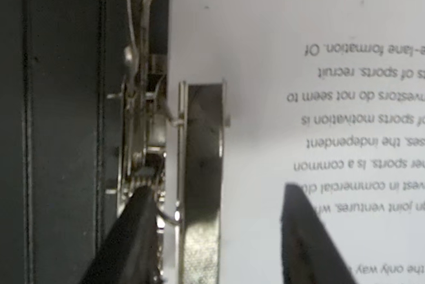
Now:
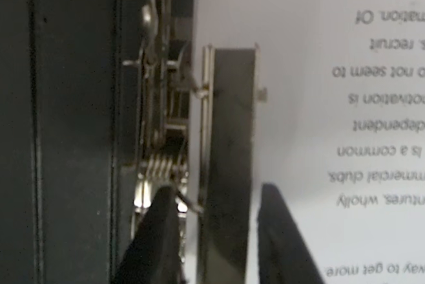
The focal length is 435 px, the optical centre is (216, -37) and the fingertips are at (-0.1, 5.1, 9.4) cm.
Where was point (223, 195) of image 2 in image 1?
[196, 210]
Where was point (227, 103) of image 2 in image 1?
[198, 130]
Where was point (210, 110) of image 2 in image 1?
[184, 136]
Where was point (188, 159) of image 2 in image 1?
[166, 179]
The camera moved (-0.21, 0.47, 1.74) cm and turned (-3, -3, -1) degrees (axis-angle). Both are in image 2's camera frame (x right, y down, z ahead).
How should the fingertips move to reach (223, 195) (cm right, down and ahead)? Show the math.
Match in image 1: (196, 210)
Lens distortion: small, but non-square pixels can throw off triangulation
Depth: about 9.2 cm
Right of the camera: about 0.1 cm
Down from the camera: about 4.6 cm
From the fingertips = (right, down, depth) - fingertips = (0.1, 4.6, 9.2) - (-0.1, 5.1, 9.4) = (0.2, -0.5, -0.2) cm
Would the fingertips close on that exact spot? yes
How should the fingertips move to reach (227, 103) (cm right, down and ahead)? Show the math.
Match in image 1: (198, 130)
Lens distortion: small, but non-square pixels can throw off triangulation
Depth: about 9.1 cm
Right of the camera: about 0.2 cm
Down from the camera: about 2.7 cm
From the fingertips = (right, down, depth) - fingertips = (0.2, 2.7, 9.1) - (-0.1, 5.1, 9.4) = (0.3, -2.4, -0.3) cm
Would the fingertips close on that exact spot? no
